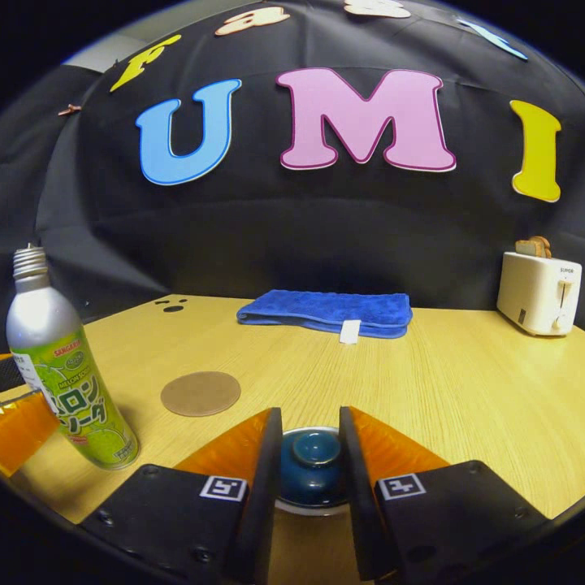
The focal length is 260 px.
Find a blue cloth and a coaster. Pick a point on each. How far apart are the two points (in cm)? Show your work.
Blue cloth: at (319, 311), depth ≈ 56.1 cm
Coaster: at (197, 395), depth ≈ 26.8 cm
Offset across the image ≈ 18.3 cm
Depth offset = 56.1 − 26.8 = 29.3 cm
Straight-line distance = √(offset across the image² + depth offset²) = √(18.3² + 29.3²) = 34.5 cm
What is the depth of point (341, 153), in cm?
47.0
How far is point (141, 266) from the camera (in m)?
0.713
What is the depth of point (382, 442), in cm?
9.9
